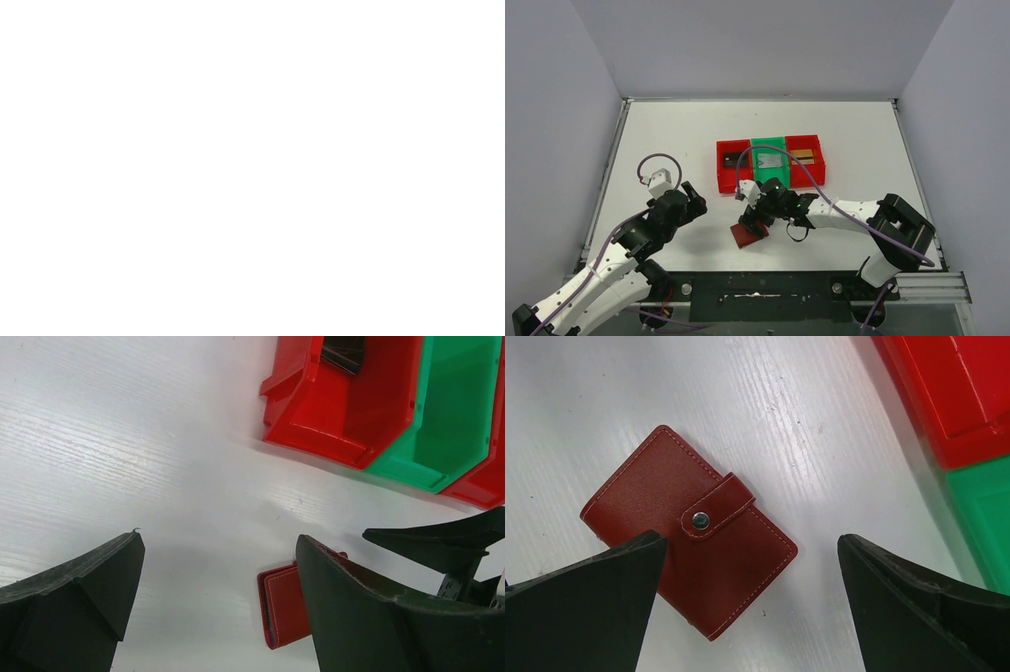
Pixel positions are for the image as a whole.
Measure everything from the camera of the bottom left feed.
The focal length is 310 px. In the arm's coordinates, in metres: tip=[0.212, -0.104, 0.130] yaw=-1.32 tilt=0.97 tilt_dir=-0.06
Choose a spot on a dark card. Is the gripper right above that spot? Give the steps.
Dark card: pixel (344, 346)
Where the gripper would land: (164, 526)
Gap right in the image ~ 0.182 m
Gap up in the image ~ 0.186 m
Image right, in the arm's axes = (cos(yaw), sin(yaw)) = (cos(-1.32), sin(-1.32)) = (0.248, -0.969)
Image up, in the arm's axes = (-sin(yaw), cos(yaw)) = (0.969, 0.248)
Move = gap right * image right + gap up * image up = 0.182 * (0.248, -0.969) + 0.186 * (0.969, 0.248) = (0.225, -0.130) m
New position = tip + move = (0.212, -0.104) + (0.225, -0.130) = (0.437, -0.234) m
Length of the move = sqrt(0.225**2 + (-0.130)**2) = 0.260 m
Lined up (within 0.02 m)? 0.260 >= 0.02, so no
